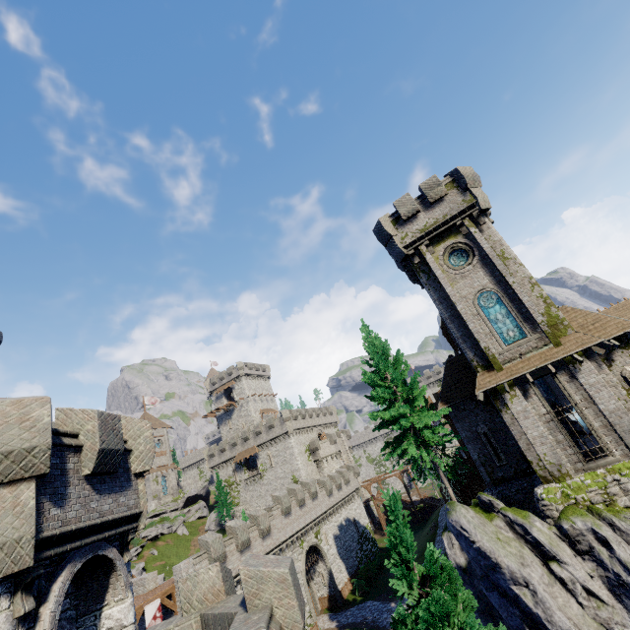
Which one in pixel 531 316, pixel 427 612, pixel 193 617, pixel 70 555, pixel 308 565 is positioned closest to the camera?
pixel 70 555

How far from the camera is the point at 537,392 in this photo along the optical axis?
727 inches

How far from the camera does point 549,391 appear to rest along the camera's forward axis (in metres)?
41.9

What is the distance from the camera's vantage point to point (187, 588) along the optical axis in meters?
10.0

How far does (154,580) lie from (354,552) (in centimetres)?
2621

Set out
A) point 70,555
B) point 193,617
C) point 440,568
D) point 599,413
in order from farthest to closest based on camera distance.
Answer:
point 599,413 > point 440,568 > point 193,617 > point 70,555

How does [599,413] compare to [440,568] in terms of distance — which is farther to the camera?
[599,413]

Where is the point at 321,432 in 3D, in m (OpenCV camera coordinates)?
(1.30, 23.97, 64.19)

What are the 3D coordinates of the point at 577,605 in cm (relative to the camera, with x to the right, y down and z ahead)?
(1160, 1286, 1393)

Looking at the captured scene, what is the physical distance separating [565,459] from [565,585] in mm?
5730

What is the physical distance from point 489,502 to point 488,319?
10713 mm

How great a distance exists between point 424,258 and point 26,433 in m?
23.0

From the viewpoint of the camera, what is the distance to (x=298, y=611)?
7.88 m

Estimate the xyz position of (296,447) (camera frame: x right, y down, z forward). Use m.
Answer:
(-3.15, 22.89, 54.47)

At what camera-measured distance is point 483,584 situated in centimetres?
1648

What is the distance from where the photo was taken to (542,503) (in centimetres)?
1672

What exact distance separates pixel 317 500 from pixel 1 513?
123ft

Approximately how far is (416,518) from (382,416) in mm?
42629

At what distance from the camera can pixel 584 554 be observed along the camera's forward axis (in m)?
14.6

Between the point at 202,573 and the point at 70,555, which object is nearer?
the point at 70,555

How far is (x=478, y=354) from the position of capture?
20406mm

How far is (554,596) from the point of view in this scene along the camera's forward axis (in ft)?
46.8
